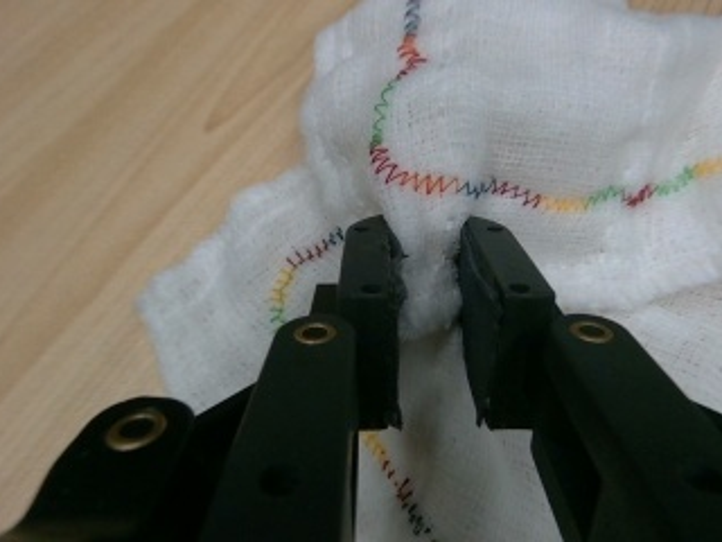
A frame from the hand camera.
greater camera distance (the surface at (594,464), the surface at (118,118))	the surface at (118,118)
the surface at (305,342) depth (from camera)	7.3 cm
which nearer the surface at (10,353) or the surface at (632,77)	the surface at (632,77)
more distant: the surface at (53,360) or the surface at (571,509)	the surface at (53,360)
